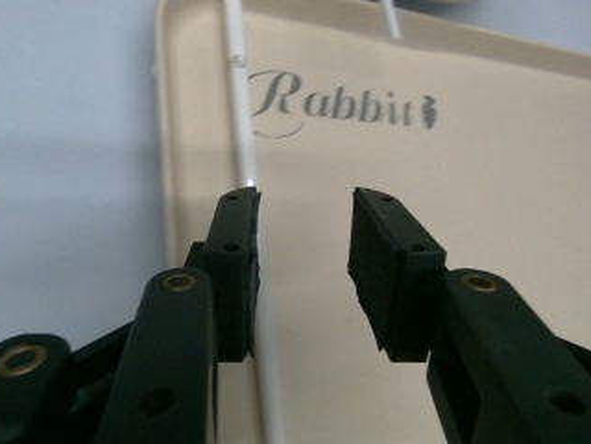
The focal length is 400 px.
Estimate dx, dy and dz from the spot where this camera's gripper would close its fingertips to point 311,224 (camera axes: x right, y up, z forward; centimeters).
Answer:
(0.1, 0.7, 2.9)

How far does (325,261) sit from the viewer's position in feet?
0.459

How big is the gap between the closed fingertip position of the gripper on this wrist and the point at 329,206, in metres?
0.038

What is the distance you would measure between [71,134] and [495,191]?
17.8 cm

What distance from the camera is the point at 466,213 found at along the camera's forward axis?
177 mm

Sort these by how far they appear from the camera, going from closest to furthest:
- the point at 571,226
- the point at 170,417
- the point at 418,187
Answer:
the point at 170,417 → the point at 418,187 → the point at 571,226

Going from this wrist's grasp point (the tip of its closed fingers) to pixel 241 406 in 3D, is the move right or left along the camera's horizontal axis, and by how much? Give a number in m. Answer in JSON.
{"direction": "left", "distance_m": 0.020}

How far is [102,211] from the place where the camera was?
0.118 metres

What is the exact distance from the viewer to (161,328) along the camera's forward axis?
0.062 metres

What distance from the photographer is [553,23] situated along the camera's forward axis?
0.281m

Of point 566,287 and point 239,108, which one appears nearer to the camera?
point 239,108

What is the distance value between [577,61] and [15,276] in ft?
1.014

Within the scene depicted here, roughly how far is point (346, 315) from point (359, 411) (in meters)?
0.030

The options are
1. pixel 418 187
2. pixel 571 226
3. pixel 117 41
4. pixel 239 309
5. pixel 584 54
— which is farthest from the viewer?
pixel 584 54

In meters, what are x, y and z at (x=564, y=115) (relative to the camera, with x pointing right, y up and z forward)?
(0.156, 0.062, 0.239)

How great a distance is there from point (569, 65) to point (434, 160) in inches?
5.64

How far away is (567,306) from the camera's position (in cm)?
18.4

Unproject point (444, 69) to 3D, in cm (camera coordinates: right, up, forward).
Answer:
(7.6, 7.8, 20.7)

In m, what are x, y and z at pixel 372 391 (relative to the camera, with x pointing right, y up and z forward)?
(0.025, -0.055, 0.130)

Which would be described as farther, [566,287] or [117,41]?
[566,287]

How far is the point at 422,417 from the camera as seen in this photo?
0.135 m

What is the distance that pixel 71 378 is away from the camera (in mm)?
60

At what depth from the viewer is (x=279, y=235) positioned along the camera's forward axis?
136mm

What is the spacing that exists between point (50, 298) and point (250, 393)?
0.061m

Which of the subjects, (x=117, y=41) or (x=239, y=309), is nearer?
(x=239, y=309)

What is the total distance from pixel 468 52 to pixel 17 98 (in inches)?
8.28

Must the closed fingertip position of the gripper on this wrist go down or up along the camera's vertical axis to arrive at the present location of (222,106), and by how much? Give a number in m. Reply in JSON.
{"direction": "up", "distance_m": 0.050}
